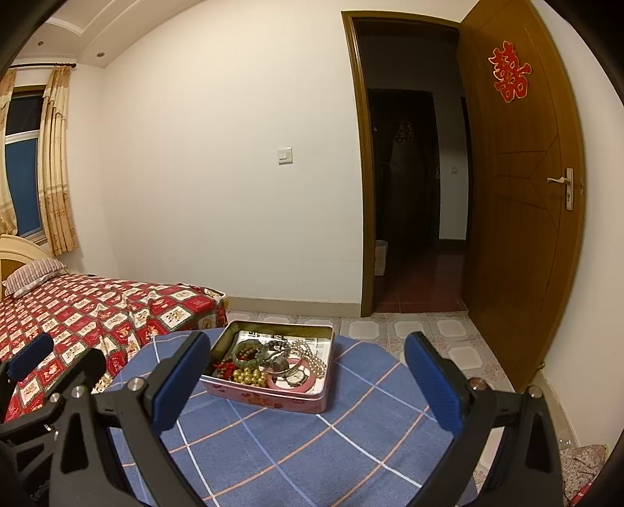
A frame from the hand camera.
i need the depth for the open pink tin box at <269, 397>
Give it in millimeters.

Around 288 millimeters.

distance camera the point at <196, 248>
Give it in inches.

63.6 inches from the camera.

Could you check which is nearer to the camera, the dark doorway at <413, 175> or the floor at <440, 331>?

That would be the floor.

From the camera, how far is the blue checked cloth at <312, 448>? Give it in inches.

Maybe 9.1 inches.

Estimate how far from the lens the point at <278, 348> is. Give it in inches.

The depth is 16.4 inches.

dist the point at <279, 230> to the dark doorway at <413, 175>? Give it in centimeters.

That's roughly 204.4 centimeters.

